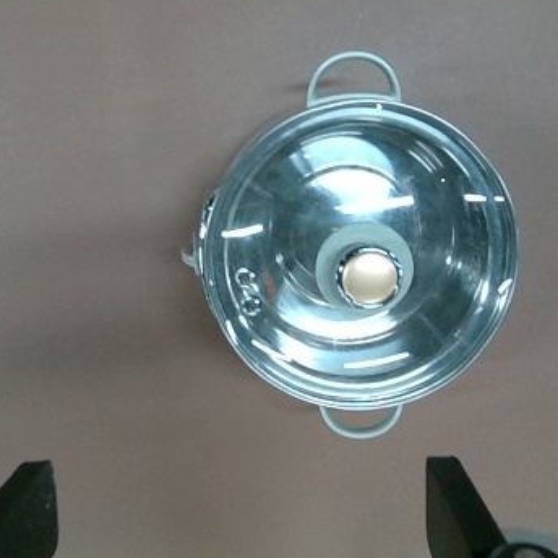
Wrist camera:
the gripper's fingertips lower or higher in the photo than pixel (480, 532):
higher
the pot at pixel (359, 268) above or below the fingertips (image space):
above
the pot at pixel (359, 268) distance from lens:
488 mm
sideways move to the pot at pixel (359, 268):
73 mm right
